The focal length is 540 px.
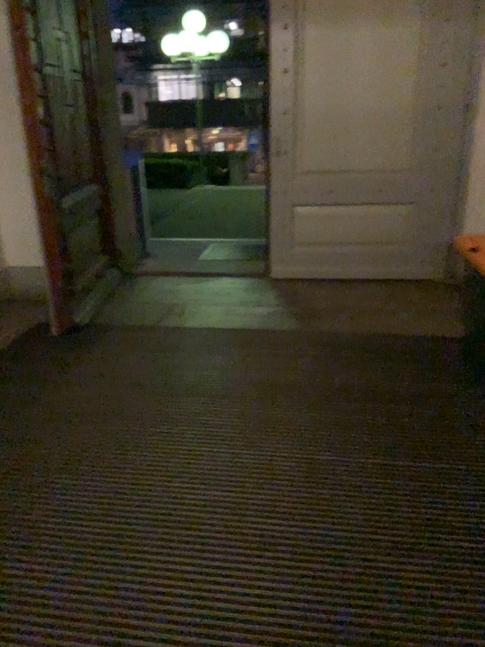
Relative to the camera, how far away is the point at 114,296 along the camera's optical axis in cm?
436

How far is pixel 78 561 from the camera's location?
1.82m

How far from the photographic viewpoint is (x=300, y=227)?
466 cm

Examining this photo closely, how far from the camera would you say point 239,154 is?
4723 millimetres

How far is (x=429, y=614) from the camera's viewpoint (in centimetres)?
161

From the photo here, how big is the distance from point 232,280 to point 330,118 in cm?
154

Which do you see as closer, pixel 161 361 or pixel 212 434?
pixel 212 434

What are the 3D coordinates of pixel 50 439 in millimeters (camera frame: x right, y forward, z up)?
(-878, 2492, -567)

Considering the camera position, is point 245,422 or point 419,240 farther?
point 419,240

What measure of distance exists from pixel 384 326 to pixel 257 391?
124 cm

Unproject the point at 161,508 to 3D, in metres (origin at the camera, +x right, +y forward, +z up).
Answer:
(-0.30, 2.06, -0.73)

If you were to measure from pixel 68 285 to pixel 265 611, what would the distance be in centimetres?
305

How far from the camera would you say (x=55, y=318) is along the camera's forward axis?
3.71 m

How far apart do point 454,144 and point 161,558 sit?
3.71 metres

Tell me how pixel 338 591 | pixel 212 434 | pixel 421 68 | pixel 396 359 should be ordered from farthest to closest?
pixel 421 68 → pixel 396 359 → pixel 212 434 → pixel 338 591

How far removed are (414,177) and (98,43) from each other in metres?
3.02

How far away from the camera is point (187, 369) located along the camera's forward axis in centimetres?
316

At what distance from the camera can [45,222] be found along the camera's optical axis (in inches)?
138

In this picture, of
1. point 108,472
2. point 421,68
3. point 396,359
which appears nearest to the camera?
point 108,472

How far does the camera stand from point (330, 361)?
10.6ft

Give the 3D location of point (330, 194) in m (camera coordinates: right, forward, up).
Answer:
(0.75, 4.55, 1.02)

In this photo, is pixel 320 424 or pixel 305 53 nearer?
pixel 320 424

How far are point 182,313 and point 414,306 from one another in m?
1.74
